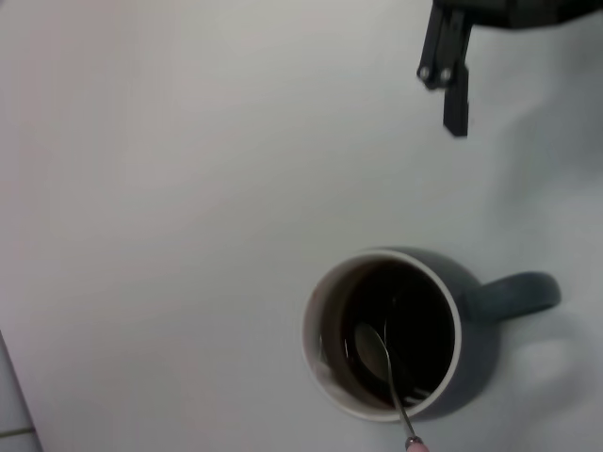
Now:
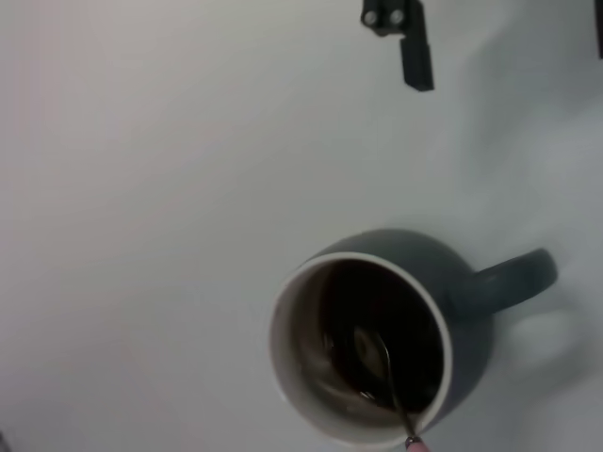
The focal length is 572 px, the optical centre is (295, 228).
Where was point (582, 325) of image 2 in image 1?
[580, 353]
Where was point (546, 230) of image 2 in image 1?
[555, 266]
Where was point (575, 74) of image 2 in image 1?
out of view
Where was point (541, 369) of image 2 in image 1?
[539, 390]
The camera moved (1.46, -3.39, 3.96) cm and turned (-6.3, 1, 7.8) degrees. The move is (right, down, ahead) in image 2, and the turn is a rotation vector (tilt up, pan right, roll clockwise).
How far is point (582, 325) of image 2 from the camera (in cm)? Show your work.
Match in image 1: (580, 353)
Lens distortion: small
With the camera's turn undone = (580, 353) rotated by (6.3, -1, -7.8) degrees = (574, 250)
Shift in y = 250 - 325 = -75 px
Pixels from centre = 250 - 228 = 22 px
Depth = (focal length * move down - pixels from centre * move ahead) / shift = (572 * (-3.39) - 22 * 3.96) / (-75) = (-1939.08 - 87.12) / (-75) = -2026.2 / (-75) = 27.0 cm
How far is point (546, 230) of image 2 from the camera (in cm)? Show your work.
Match in image 1: (555, 266)
Lens distortion: small
With the camera's turn undone = (555, 266) rotated by (6.3, -1, -7.8) degrees = (542, 168)
Shift in y = 168 - 230 = -62 px
Pixels from centre = 168 - 228 = -60 px
Depth = (focal length * move down - pixels from centre * move ahead) / shift = (572 * (-3.39) - (-60) * 3.96) / (-62) = (-1939.08 - (-237.6)) / (-62) = -1701.48 / (-62) = 27.4 cm
